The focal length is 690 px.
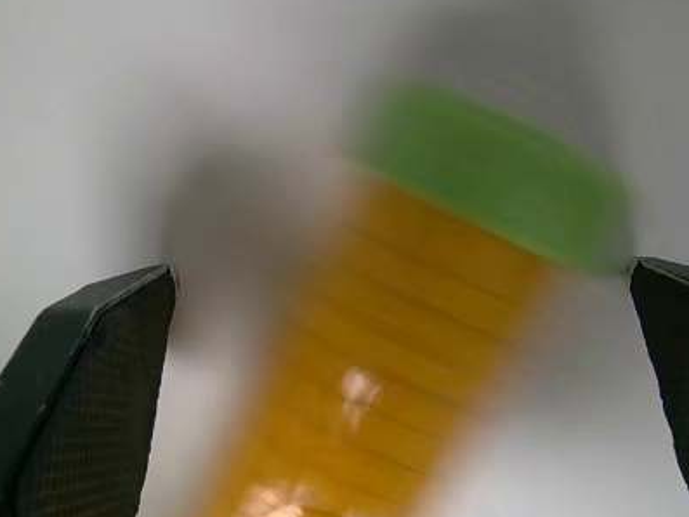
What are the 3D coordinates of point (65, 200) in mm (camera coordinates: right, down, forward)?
(-43, -9, 104)

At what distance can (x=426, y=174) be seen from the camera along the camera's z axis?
97 mm

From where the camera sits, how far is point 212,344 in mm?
103

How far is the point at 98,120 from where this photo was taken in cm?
10.3

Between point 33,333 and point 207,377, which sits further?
point 207,377

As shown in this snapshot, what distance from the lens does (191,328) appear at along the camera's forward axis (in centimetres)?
10.3

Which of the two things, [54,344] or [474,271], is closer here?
[54,344]

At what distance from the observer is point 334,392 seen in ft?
0.32

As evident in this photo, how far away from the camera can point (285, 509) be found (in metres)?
0.10

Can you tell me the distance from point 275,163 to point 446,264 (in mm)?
29

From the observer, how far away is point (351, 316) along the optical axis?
98 millimetres

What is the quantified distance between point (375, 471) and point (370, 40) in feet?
0.20

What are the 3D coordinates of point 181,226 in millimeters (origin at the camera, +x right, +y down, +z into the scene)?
(-25, -5, 104)

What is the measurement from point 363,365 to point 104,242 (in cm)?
4.4

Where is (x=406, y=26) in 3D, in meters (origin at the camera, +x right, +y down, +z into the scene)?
(0.009, -0.034, 0.099)

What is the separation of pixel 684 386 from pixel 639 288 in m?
0.01

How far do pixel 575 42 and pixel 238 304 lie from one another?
2.45 inches

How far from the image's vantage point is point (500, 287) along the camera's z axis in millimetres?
94

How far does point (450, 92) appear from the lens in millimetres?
97
